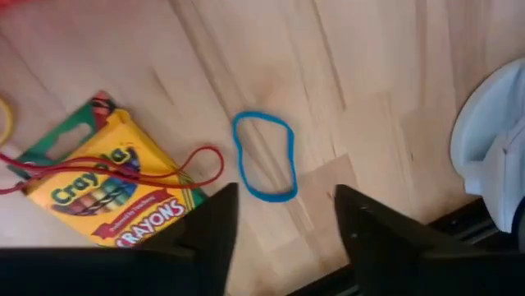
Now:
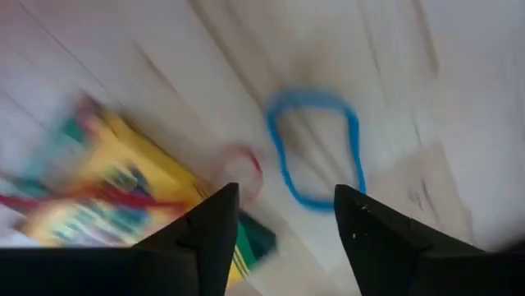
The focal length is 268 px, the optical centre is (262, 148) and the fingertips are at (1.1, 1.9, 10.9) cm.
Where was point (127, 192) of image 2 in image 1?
[122, 167]
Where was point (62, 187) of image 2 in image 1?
[67, 159]
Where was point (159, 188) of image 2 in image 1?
[147, 166]
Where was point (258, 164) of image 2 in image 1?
[222, 159]
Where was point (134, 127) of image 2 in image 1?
[135, 120]
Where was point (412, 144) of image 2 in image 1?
[329, 156]
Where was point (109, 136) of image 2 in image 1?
[117, 124]
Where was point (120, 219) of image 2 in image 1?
[110, 187]
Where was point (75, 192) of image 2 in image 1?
[78, 164]
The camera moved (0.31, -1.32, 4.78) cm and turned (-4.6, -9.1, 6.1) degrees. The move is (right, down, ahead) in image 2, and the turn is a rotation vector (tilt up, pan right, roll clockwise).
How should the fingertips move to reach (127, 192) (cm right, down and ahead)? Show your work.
Same point in image 1: (122, 167)
Lens distortion: small
Without the rotation = (122, 167) rotated by (4.6, 9.1, -6.1) degrees = (174, 156)
Disparity in x = 174 - 127 = 47 px
Pixels from centre = 174 - 262 = -88 px
Depth = (focal length × move right - pixels from centre × move ahead) / disparity = (268 × 0.31 - (-88) × 4.78) / 47 = (83.08 - (-420.64)) / 47 = 503.72 / 47 = 10.7 cm
Right of the camera = (x - centre x) × depth / focal length = (127 - 262) × 10.7 / 268 = -5.4 cm
Down from the camera = (y - centre y) × depth / focal length = (192 - 148) × 10.7 / 268 = 1.8 cm
From the fingertips = (right, down, depth) - fingertips = (-5.4, 1.8, 10.7) - (1.1, 1.9, 10.9) = (-6.5, -0.1, -0.2) cm
Is that point where the fingertips would close? no
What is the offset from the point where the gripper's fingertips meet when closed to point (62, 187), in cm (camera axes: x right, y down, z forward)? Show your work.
Same point in image 1: (67, 159)
Lens distortion: small
Without the rotation = (67, 159) rotated by (4.6, 9.1, -6.1) degrees = (127, 154)
Disparity in x = 127 - 62 = 65 px
Pixels from centre = 127 - 262 = -135 px
Depth = (focal length × move right - pixels from centre × move ahead) / disparity = (268 × 0.31 - (-135) × 4.78) / 65 = (83.08 - (-645.3)) / 65 = 728.38 / 65 = 11.2 cm
Right of the camera ≈ -8.5 cm
Down from the camera ≈ 1.7 cm
From the fingertips = (right, down, depth) - fingertips = (-8.5, 1.7, 11.2) - (1.1, 1.9, 10.9) = (-9.6, -0.2, 0.3) cm
Is that point where the fingertips would close? no
